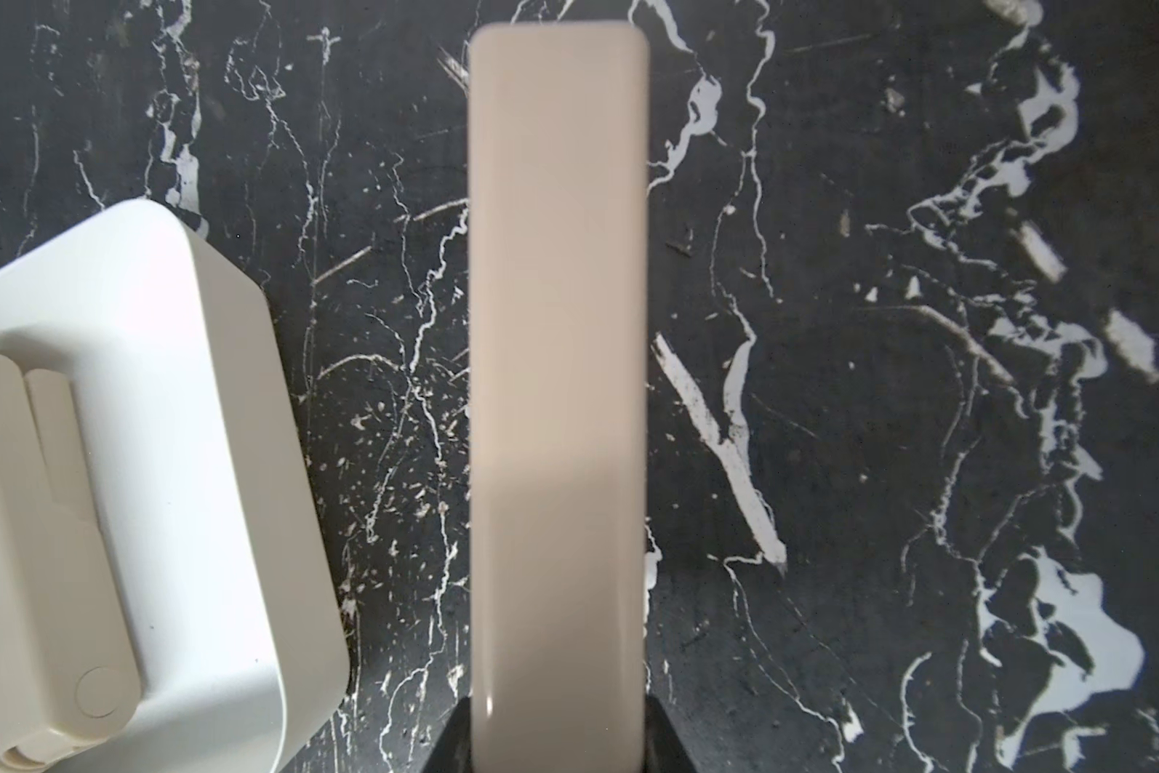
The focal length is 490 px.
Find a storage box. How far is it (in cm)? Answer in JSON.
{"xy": [250, 424], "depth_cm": 16.3}
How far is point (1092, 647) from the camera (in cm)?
13.8
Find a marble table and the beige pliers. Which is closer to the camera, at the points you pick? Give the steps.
Marble table: pixel (945, 454), depth ~ 15.0 cm
Beige pliers: pixel (559, 363), depth ~ 6.8 cm
Compare the depths: 6.8 < 15.0
Answer: beige pliers
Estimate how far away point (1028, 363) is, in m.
0.148
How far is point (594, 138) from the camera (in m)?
0.067
